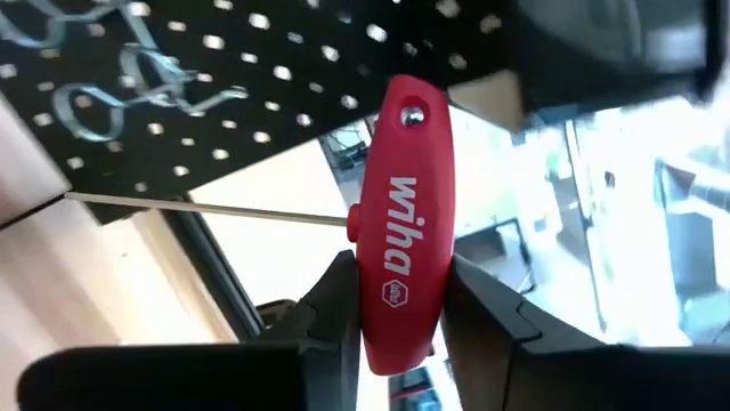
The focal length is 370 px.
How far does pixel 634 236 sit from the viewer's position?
9.319 ft

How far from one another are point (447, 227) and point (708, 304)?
3416mm

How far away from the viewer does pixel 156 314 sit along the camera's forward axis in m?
0.262

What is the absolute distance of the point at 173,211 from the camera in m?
0.302

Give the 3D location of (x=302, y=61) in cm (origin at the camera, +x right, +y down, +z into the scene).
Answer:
(-3.2, -6.9, 17.5)

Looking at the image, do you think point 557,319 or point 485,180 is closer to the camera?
point 557,319

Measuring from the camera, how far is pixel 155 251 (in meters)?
0.282

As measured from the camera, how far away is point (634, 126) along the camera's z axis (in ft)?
8.810

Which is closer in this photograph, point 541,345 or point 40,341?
point 541,345

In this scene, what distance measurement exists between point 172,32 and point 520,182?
3357 mm

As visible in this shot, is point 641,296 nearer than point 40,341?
No

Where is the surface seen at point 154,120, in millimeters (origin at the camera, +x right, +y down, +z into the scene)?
(-111, -44, 189)

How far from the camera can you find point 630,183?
2781mm

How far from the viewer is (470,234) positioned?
3420mm

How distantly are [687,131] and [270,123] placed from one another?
3107 mm

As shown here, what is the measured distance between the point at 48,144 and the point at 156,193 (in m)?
0.059

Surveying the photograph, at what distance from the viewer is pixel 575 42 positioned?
0.087m
